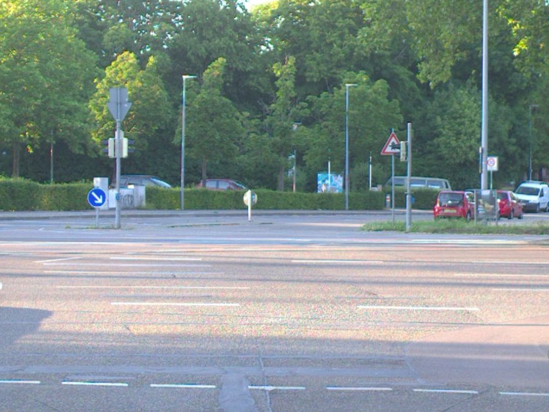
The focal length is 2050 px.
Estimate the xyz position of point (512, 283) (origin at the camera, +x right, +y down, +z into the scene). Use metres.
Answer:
(3.41, 1.11, 29.47)

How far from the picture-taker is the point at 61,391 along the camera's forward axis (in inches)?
604

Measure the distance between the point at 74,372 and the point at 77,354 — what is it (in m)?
1.76

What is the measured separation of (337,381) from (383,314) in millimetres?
7763

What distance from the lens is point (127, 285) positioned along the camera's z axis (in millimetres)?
28237

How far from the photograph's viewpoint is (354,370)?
1754 cm

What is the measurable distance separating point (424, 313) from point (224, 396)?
9637mm

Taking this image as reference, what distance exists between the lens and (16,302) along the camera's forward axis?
2511cm

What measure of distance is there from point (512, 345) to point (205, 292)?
7426 millimetres

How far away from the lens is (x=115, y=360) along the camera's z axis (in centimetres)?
1786

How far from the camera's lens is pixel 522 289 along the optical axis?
28650 millimetres

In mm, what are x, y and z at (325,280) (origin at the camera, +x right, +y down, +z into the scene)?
(740, 1072, 29760)

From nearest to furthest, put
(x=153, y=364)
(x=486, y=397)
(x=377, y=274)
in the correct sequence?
(x=486, y=397)
(x=153, y=364)
(x=377, y=274)

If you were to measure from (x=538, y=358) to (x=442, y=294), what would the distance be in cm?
834

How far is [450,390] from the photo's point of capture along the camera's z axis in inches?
641

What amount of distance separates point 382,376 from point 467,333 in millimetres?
5064

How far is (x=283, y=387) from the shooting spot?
16.1 metres

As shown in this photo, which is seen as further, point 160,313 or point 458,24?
point 458,24

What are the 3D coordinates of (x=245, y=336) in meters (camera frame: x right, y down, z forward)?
(-0.30, 1.32, 21.02)

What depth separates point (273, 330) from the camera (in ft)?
71.8

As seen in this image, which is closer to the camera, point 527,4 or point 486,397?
point 486,397

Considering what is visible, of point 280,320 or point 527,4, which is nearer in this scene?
point 280,320

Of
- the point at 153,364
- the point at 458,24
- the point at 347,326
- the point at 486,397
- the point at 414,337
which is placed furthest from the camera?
the point at 458,24
